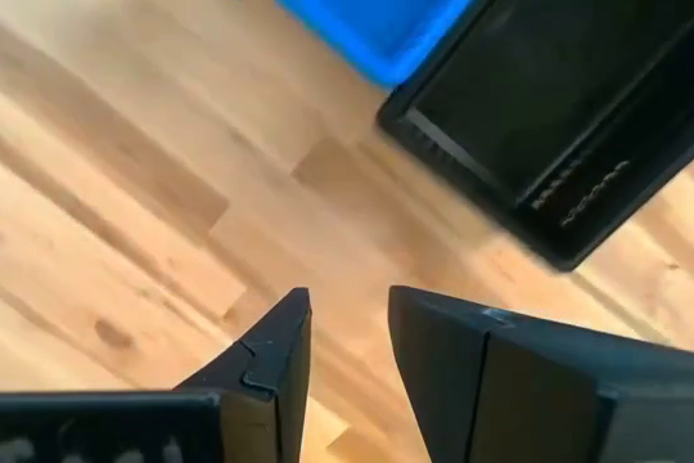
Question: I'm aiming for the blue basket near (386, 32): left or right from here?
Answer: right

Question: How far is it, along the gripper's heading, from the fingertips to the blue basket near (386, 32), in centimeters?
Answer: about 19.4cm

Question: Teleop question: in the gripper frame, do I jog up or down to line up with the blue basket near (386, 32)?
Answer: up

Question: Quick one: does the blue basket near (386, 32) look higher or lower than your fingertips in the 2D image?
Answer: higher

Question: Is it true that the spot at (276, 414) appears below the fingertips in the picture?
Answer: yes

